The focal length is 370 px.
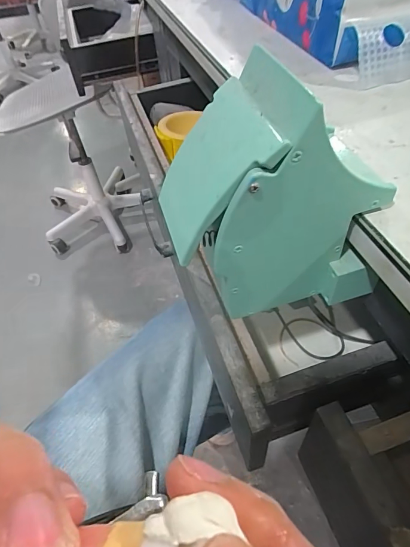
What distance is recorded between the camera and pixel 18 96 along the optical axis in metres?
1.178

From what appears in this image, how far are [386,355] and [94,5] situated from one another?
46.35 inches

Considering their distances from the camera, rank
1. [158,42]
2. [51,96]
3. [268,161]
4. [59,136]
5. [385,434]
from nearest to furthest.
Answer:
1. [268,161]
2. [385,434]
3. [158,42]
4. [51,96]
5. [59,136]

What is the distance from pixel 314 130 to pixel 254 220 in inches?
2.04

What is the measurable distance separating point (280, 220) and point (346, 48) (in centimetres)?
23.9

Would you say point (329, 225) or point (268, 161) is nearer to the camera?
point (268, 161)

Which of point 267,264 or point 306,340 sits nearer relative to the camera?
point 267,264

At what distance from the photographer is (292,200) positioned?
0.190 m

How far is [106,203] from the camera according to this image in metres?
1.447

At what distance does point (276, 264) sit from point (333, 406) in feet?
0.331

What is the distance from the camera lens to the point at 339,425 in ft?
0.750

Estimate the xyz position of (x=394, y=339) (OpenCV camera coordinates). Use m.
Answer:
(0.138, 0.048, 0.266)

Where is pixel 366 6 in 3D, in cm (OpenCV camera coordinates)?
(14.1, -23.3, 32.0)

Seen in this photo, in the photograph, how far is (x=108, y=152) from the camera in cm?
192.3

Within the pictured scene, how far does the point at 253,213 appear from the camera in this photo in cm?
18.8

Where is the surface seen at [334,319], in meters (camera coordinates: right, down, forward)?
(0.139, 0.049, 0.394)

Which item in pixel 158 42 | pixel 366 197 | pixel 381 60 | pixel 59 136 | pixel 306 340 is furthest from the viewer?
pixel 59 136

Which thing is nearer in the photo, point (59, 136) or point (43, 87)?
point (43, 87)

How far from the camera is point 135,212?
1.500 m

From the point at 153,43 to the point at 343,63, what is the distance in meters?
0.598

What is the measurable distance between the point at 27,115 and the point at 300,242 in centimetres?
113.5

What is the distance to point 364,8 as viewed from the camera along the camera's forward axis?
12.62 inches

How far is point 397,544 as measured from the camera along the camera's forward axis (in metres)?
0.190
